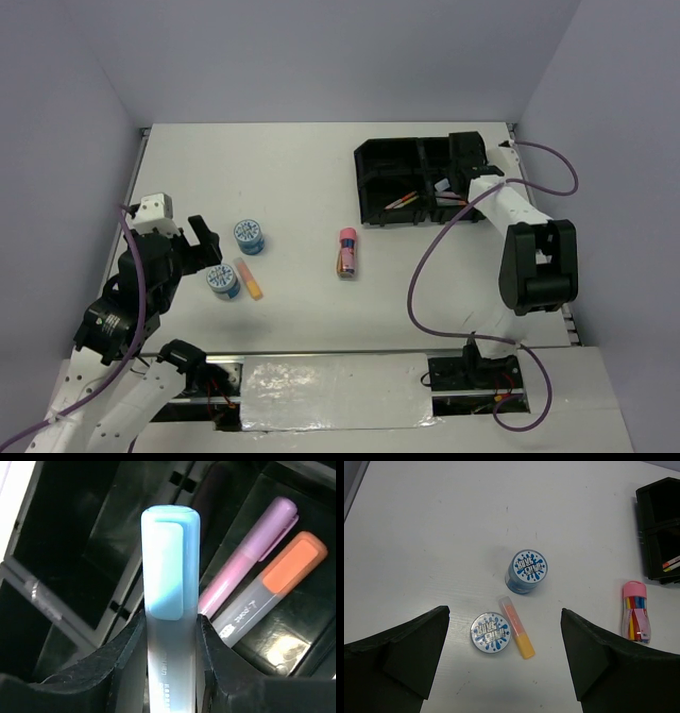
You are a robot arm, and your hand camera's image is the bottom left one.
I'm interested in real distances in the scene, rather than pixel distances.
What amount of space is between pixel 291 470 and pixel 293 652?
0.415 feet

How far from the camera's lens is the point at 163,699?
0.496 ft

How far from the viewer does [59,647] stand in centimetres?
34.2

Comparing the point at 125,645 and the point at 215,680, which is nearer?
the point at 215,680

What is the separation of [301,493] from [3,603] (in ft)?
0.837

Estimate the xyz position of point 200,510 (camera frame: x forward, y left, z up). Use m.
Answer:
(0.186, -0.020, 0.046)

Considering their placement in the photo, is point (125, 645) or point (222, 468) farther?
point (222, 468)

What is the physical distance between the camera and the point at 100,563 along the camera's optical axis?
0.303 meters

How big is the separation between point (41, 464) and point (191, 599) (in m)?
0.170

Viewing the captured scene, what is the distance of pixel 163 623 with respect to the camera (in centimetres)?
13.0

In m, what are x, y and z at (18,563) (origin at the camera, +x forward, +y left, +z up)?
(0.247, 0.116, 0.018)

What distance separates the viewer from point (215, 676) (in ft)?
0.258

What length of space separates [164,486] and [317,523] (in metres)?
0.111

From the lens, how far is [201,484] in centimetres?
17.0

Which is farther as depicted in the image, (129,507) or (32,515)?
(129,507)

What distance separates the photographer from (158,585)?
12.3cm

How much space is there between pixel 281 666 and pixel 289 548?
0.292ft

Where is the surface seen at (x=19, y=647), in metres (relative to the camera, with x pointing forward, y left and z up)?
(0.323, 0.150, -0.062)

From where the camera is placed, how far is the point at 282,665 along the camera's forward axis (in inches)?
9.03

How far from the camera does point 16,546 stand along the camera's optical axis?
24.8cm

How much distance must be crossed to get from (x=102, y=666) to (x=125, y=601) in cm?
11.2

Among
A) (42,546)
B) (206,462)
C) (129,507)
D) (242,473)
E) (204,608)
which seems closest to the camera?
(206,462)

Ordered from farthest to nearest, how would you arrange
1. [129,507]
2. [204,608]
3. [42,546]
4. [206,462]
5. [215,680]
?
[129,507]
[42,546]
[204,608]
[206,462]
[215,680]
